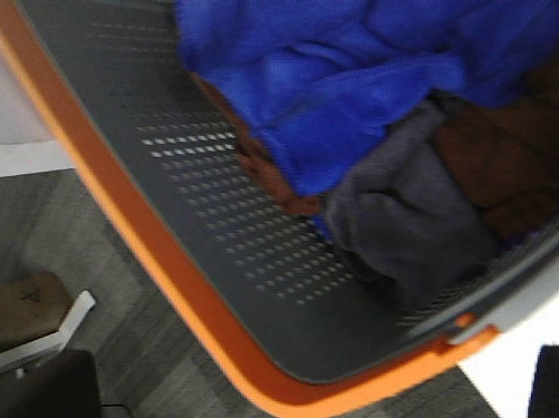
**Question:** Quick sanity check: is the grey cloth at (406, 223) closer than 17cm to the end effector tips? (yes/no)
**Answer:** no

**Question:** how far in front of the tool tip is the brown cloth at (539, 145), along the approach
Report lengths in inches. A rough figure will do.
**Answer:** Approximately 9in.

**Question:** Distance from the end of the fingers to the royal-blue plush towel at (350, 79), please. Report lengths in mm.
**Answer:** Something like 255mm.

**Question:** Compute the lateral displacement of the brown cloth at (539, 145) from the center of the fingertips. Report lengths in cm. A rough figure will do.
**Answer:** My estimate is 14cm right.

